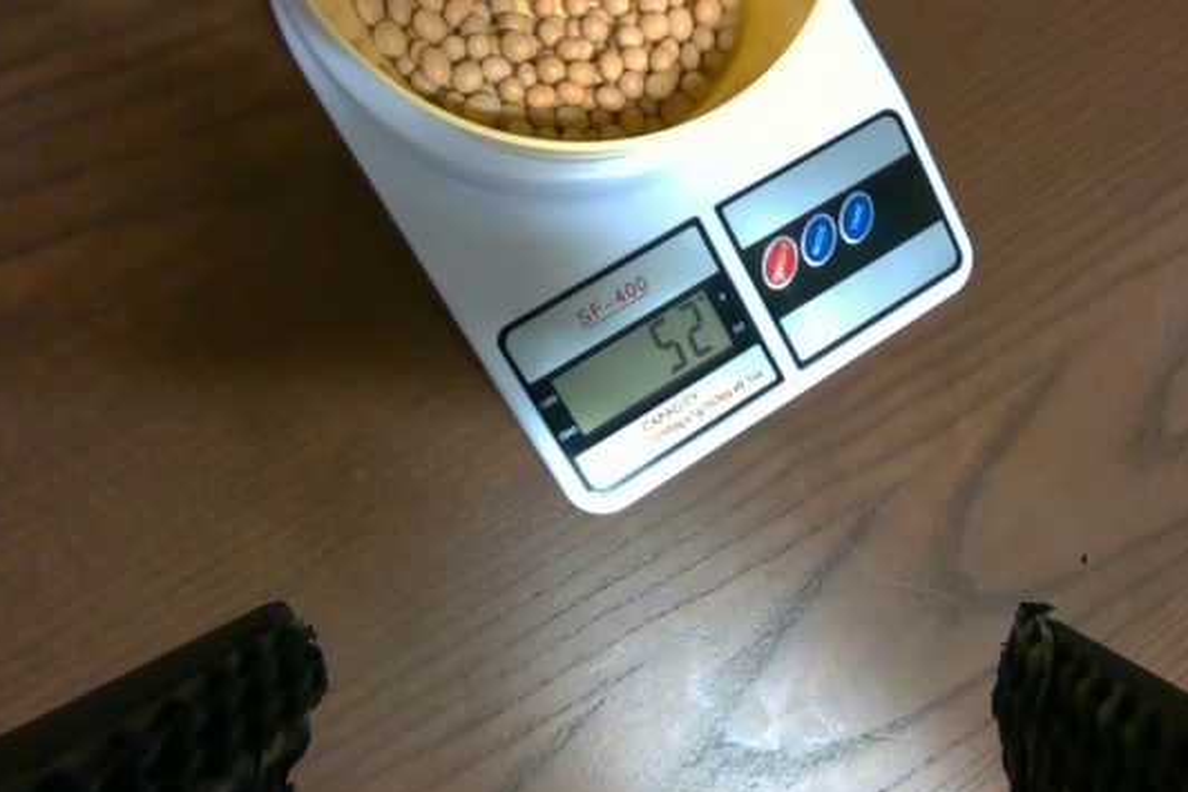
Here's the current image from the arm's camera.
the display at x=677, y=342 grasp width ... 1.8 centimetres.
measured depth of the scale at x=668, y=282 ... 21.0 centimetres.
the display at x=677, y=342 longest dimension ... 5.2 centimetres.
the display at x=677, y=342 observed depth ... 21.2 centimetres.
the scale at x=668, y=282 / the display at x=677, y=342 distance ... 1.8 centimetres.
